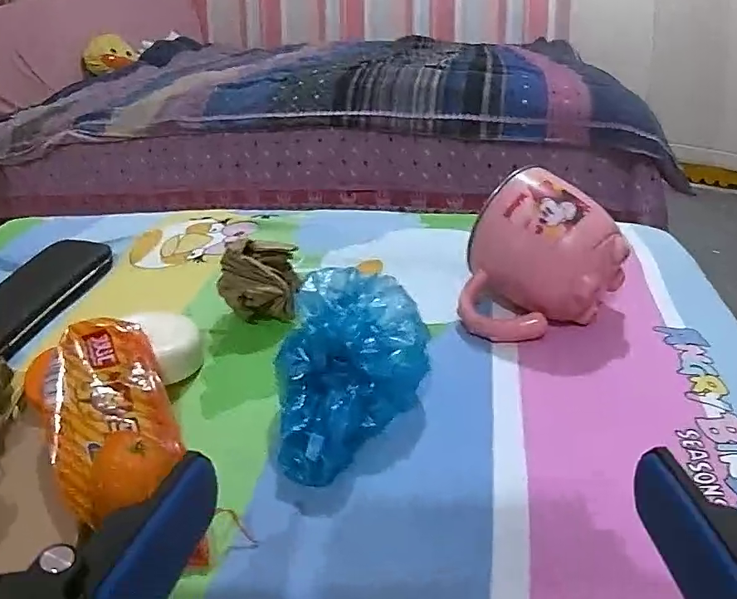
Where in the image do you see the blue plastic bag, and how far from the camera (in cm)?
(351, 372), 20.9 cm

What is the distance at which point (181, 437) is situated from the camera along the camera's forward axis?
0.720 feet

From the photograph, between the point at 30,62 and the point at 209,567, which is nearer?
the point at 209,567

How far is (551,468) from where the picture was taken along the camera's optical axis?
0.631 ft

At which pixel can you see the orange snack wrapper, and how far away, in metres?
[110,414], 0.210 metres

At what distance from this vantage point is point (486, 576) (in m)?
0.155

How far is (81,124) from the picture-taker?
1.206 meters

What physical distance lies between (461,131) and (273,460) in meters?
0.878

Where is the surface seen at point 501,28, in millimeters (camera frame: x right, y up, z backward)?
(716, 1534, -2525)

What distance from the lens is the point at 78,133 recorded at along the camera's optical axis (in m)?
1.187

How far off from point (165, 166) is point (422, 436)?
3.754 feet

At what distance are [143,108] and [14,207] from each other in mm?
616

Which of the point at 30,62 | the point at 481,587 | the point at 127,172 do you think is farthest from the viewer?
the point at 30,62

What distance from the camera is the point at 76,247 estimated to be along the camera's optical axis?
1.235 feet

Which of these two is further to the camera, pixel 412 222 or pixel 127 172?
pixel 127 172

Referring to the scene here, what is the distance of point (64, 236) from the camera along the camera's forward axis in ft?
1.436

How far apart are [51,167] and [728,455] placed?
1.578 metres

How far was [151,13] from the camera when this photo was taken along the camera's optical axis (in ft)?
7.912

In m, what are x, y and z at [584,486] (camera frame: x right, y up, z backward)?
(0.085, -0.075, -0.182)

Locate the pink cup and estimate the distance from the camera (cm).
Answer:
(550, 260), 25.2 cm

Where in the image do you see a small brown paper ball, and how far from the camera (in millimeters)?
[257, 279], 287 millimeters
